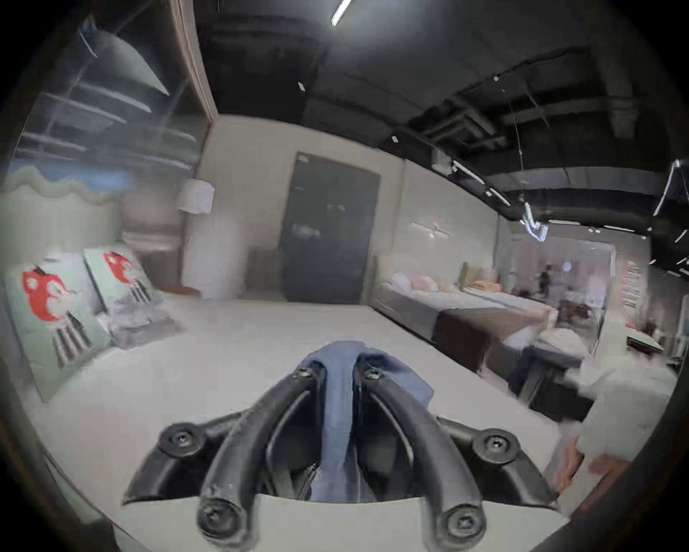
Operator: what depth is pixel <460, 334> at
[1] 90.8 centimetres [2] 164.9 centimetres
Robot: 2
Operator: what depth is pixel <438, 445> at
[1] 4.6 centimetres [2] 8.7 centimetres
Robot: 1
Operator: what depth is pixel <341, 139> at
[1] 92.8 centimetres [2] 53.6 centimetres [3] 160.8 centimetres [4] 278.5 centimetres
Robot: 4
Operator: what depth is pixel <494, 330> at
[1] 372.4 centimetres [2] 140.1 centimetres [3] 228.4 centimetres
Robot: 2
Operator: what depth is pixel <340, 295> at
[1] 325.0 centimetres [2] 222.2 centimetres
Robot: 1
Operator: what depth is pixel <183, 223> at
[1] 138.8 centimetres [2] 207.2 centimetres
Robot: 2
